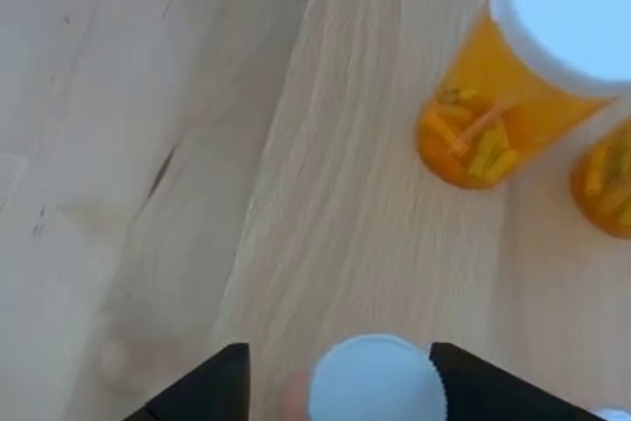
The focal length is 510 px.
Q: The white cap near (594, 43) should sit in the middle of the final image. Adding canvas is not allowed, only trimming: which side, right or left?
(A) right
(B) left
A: B
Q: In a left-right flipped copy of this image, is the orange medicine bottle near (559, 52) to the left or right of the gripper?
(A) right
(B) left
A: B
